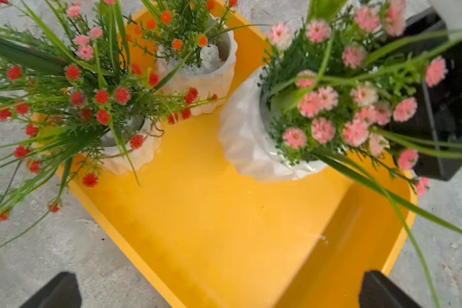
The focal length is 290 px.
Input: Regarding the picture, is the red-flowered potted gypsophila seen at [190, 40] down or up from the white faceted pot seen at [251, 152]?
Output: up
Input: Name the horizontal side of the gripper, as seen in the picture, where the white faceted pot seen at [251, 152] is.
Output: right
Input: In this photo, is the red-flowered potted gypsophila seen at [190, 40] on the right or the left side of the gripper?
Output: left
